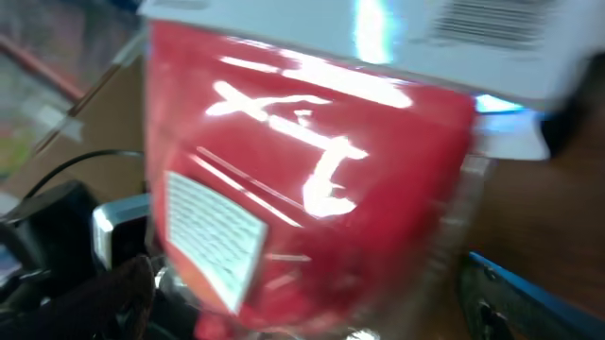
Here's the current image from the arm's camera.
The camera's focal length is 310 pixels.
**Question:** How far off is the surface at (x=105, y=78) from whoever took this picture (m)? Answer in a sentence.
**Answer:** Looking through the camera, the surface at (x=105, y=78) is about 0.980 metres away.

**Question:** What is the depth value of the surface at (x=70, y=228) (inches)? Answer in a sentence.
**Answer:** Along the camera's viewing axis, the surface at (x=70, y=228) is 9.2 inches out.

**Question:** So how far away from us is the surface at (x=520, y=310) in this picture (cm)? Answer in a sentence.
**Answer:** The surface at (x=520, y=310) lies at roughly 6.8 centimetres from the camera.

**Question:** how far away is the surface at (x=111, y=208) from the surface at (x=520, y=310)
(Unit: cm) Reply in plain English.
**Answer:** Straight-line distance, the surface at (x=520, y=310) to the surface at (x=111, y=208): 20.3 centimetres.

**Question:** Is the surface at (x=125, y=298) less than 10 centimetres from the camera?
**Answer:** Yes.

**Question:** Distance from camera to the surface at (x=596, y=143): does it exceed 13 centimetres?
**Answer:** Yes.

